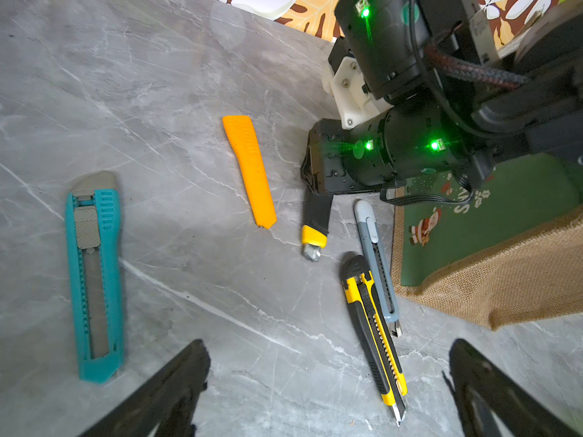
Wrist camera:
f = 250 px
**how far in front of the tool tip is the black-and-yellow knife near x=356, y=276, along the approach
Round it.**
16cm.

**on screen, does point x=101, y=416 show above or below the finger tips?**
Below.

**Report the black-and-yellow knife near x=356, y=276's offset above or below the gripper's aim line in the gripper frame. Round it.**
10cm down.

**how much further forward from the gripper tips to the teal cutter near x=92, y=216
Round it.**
12cm.

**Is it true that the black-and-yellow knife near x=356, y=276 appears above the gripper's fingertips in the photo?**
Yes.

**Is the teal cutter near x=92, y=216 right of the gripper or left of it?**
Left.

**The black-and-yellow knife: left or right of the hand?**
Right.

